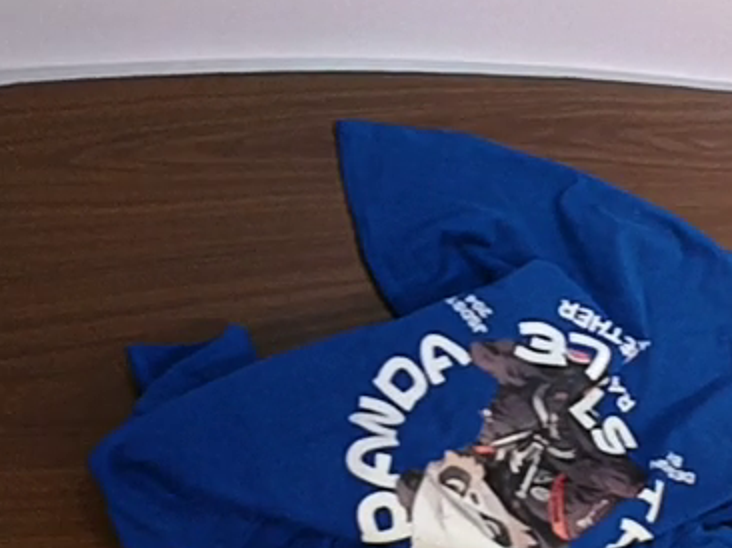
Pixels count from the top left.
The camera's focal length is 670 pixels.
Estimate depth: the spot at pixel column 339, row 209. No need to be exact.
Its depth is about 50 cm.
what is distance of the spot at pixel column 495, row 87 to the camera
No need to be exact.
It's roughly 62 cm from the lens.
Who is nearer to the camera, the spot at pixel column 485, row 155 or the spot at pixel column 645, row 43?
The spot at pixel column 485, row 155 is the nearer one.
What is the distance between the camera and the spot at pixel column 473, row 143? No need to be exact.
Estimated at 54 cm.
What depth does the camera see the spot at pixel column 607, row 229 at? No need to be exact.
I'd estimate 49 cm.
